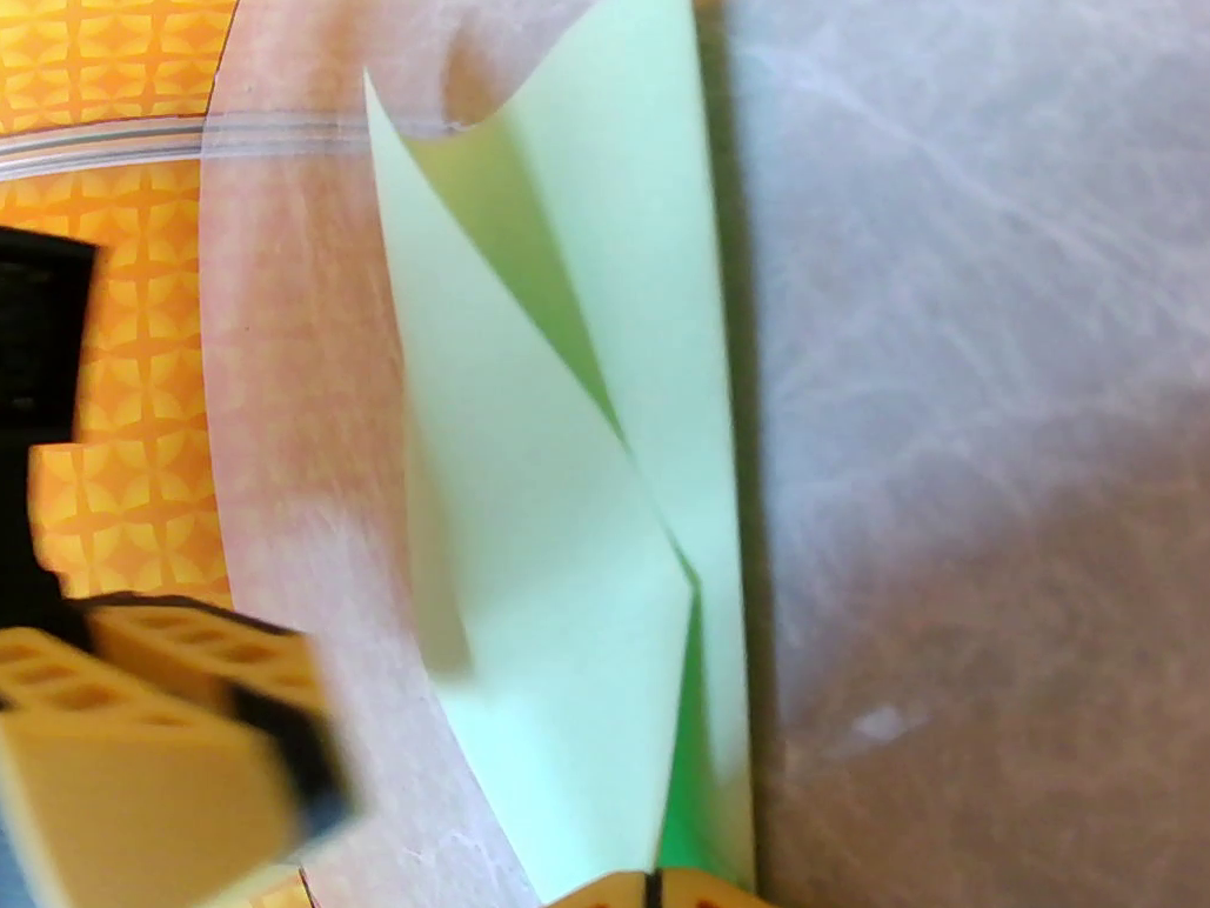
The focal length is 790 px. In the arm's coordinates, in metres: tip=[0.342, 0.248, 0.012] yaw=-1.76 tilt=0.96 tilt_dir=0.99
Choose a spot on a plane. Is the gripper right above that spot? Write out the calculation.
Plane: at (579, 547)
Spot straight below the gripper: (689, 862)
Gap right in the image ~ -0.020 m
Gap up in the image ~ 0.039 m
Image right, in the arm's axes = (cos(yaw), sin(yaw)) = (cos(-1.76), sin(-1.76)) = (-0.188, -0.982)
Image up, in the arm's axes = (-sin(yaw), cos(yaw)) = (0.982, -0.188)
Move = gap right * image right + gap up * image up = -0.020 * (-0.188, -0.982) + 0.039 * (0.982, -0.188) = (0.042, 0.012) m
New position = tip + move = (0.342, 0.248) + (0.042, 0.012) = (0.384, 0.260) m
Distance to move = sqrt(0.042**2 + 0.012**2) = 0.044 m
Lined up (within 0.02 m)? 0.044 >= 0.02, so no
